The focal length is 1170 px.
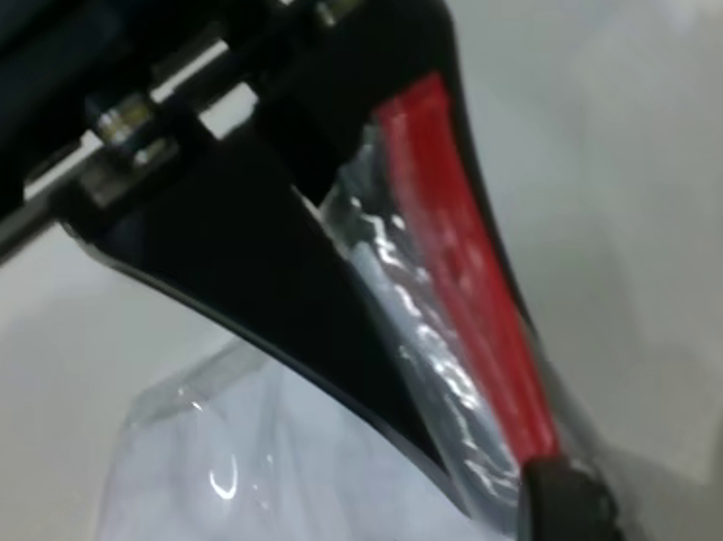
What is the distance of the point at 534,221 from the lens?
0.270 metres

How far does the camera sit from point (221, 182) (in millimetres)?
153

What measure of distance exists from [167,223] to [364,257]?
2.6 centimetres

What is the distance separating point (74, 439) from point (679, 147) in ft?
0.671

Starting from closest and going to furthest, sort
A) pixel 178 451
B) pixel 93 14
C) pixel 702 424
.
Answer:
pixel 93 14
pixel 702 424
pixel 178 451

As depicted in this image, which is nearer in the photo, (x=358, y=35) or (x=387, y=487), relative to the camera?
(x=358, y=35)

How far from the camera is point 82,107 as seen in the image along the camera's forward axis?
143 mm

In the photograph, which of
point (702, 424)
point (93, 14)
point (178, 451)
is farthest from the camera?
point (178, 451)

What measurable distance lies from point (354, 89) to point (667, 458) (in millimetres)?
112

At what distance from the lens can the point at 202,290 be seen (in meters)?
0.153

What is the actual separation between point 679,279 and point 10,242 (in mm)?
138

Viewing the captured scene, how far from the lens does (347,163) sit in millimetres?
152

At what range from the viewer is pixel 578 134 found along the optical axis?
27.1 centimetres

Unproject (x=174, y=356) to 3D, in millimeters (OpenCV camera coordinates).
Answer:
(-54, 25, 341)

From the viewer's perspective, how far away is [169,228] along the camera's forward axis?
15.2 centimetres

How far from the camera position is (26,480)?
1.211 ft

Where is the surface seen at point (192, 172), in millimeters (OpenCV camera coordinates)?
(-22, -13, 152)

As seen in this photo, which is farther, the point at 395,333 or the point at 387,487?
the point at 387,487

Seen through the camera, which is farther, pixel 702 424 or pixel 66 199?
pixel 702 424

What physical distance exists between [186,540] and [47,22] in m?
0.197

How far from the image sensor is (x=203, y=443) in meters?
0.316

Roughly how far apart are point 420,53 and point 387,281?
30 mm

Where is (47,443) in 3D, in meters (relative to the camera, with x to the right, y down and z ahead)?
(-0.098, 0.054, 0.370)
